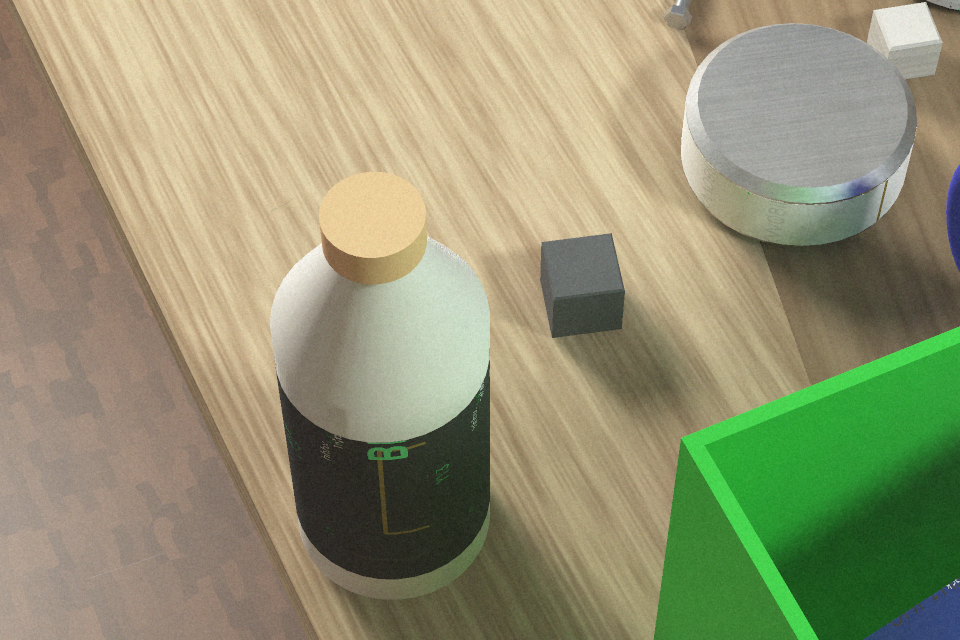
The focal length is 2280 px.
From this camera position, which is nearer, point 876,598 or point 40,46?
point 876,598

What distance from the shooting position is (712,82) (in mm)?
843

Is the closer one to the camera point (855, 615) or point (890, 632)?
point (890, 632)

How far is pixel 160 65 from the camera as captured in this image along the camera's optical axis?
89.5cm

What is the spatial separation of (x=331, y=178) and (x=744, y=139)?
157mm

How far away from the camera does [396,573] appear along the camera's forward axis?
0.749 m

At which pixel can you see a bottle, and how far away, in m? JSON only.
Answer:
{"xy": [385, 394], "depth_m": 0.662}

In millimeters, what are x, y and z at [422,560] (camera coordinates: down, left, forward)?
(79, 19, 745)

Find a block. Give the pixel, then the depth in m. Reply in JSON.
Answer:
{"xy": [907, 38], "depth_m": 0.873}

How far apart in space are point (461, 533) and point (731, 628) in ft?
0.650

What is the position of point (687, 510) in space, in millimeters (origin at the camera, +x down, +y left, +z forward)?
(47, -51, 560)

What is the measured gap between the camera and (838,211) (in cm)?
82.4

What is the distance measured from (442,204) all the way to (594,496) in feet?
0.448

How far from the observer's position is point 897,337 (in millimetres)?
822

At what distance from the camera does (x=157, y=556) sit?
68.13 inches

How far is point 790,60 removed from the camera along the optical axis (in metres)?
0.849

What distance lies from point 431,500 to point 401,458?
0.032 m

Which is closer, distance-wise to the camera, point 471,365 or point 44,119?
point 471,365

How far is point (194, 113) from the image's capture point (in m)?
0.881
